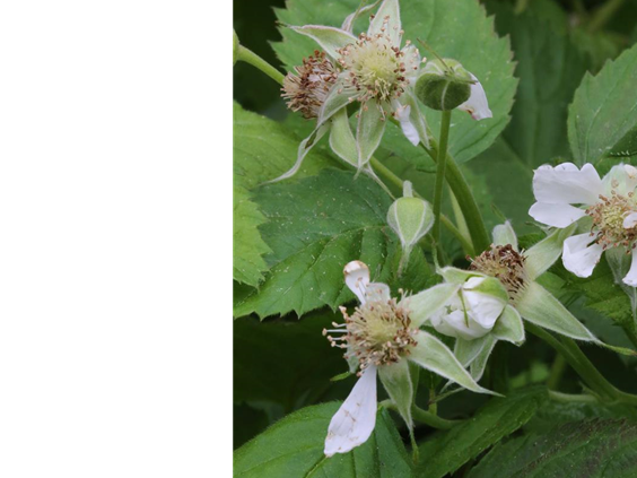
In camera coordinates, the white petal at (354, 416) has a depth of 32.5 cm.
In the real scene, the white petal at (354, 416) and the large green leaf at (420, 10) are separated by 13.5 cm, point to point.
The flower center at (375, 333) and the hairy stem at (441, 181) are 4.0 cm apart.
